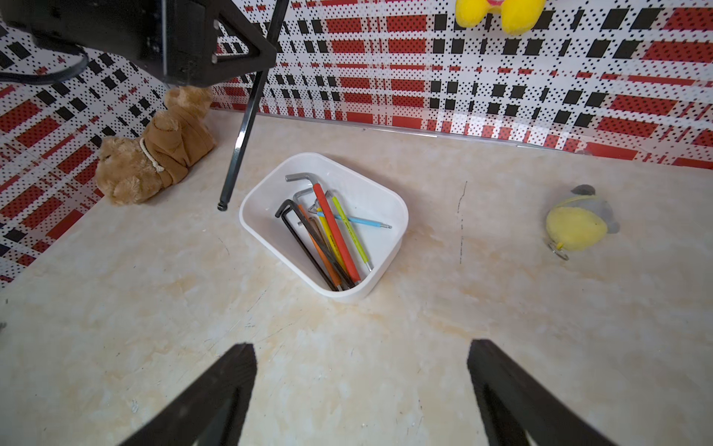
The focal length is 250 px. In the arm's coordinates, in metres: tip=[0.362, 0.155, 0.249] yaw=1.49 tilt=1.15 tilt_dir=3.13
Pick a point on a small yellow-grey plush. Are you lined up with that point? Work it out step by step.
Small yellow-grey plush: pixel (576, 224)
Where the gripper would land if lowered straight down: (390, 412)
Gap right in the image ≈ 0.250 m
Gap up in the image ≈ 0.175 m
Image right, in the arm's axes = (cos(yaw), sin(yaw)) = (cos(1.49), sin(1.49)) = (0.081, 0.997)
Image up, in the arm's axes = (-sin(yaw), cos(yaw)) = (-0.997, 0.081)
Move = gap right × image right + gap up × image up = 0.250 × (0.081, 0.997) + 0.175 × (-0.997, 0.081) = (-0.154, 0.263) m
Target = tip + move = (0.362, 0.155) + (-0.154, 0.263) = (0.208, 0.418) m
Distance to move = √((-0.154)² + 0.263²) = 0.305 m
Lined up (within 0.02 m)? 0.305 ≥ 0.02, so no
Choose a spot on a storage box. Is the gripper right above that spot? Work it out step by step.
Storage box: pixel (401, 204)
Where the gripper would land if lowered straight down: (390, 412)
Gap right in the image ≈ 0.037 m
Gap up in the image ≈ 0.225 m
Image right, in the arm's axes = (cos(yaw), sin(yaw)) = (cos(1.49), sin(1.49)) = (0.081, 0.997)
Image up, in the arm's axes = (-sin(yaw), cos(yaw)) = (-0.997, 0.081)
Move = gap right × image right + gap up × image up = 0.037 × (0.081, 0.997) + 0.225 × (-0.997, 0.081) = (-0.221, 0.055) m
Target = tip + move = (0.362, 0.155) + (-0.221, 0.055) = (0.141, 0.210) m
Distance to move = √((-0.221)² + 0.055²) = 0.228 m
Lined up (within 0.02 m)? 0.228 ≥ 0.02, so no
